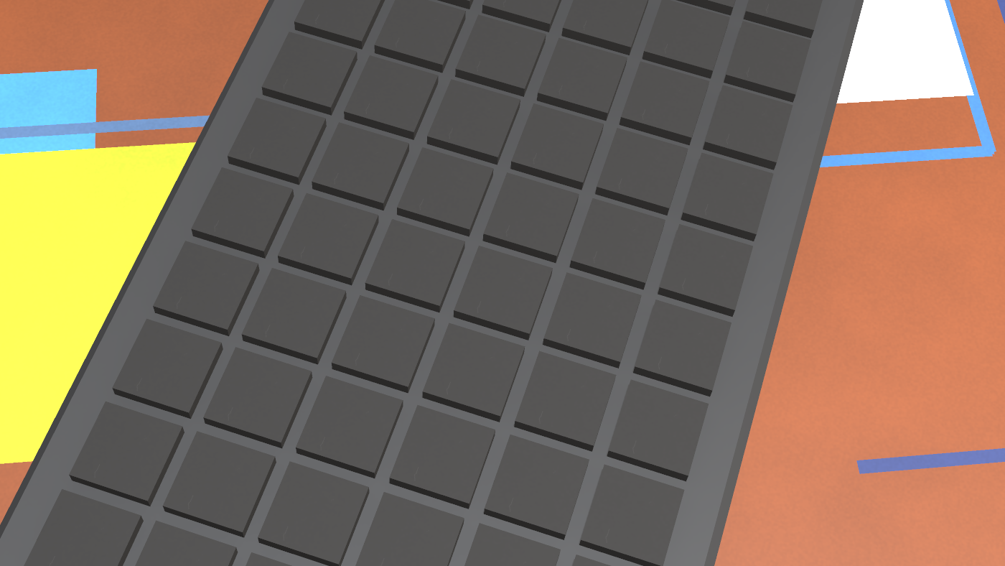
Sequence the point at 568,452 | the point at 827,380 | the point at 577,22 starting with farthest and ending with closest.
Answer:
the point at 577,22, the point at 827,380, the point at 568,452

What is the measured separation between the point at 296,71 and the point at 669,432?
0.375 ft

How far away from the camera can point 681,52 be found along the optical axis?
34.2cm

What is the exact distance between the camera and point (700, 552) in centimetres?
28.9

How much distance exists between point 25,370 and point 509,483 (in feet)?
0.344

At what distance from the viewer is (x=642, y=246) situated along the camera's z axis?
0.317 m

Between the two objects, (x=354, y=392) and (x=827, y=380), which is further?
(x=827, y=380)

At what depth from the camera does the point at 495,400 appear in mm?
299

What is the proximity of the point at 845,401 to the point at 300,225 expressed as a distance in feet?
0.393

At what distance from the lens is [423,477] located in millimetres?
290

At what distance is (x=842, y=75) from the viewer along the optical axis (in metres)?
0.347

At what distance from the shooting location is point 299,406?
0.981 feet

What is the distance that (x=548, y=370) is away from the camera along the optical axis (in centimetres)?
30.2

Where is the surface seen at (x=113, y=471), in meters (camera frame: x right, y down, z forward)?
(-0.073, 0.036, 0.288)

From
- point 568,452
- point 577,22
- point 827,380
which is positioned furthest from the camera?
point 577,22

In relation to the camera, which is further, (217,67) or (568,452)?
(217,67)

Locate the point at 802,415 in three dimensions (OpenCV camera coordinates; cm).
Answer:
(6.3, 2.8, 31.9)

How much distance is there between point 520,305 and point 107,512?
9.0cm

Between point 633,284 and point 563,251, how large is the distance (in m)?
0.016

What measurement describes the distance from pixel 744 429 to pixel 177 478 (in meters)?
0.110

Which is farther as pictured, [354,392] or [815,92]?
[815,92]

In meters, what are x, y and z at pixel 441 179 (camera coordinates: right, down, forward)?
(-0.013, -0.022, 0.323)

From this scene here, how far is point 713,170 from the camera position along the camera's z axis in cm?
32.7
